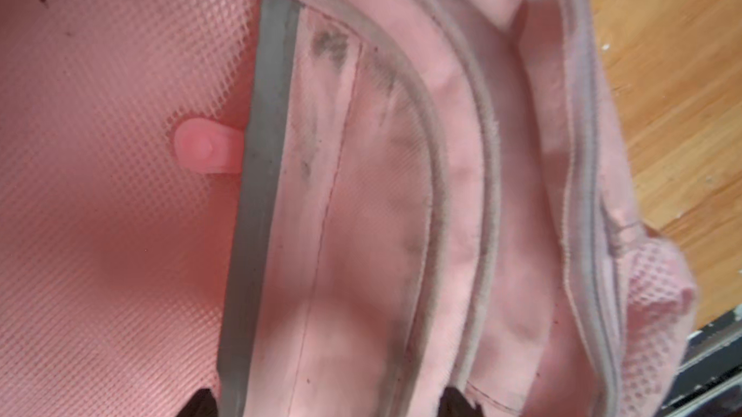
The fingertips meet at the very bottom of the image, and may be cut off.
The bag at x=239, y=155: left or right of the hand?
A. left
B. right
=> A
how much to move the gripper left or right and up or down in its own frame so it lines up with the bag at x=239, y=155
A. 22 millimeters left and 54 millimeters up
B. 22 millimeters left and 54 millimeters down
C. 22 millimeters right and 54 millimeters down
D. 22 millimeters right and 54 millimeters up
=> A
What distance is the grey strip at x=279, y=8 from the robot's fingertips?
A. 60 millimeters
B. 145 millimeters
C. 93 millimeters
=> C
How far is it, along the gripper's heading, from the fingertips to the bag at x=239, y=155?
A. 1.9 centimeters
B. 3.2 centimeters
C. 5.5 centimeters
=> B
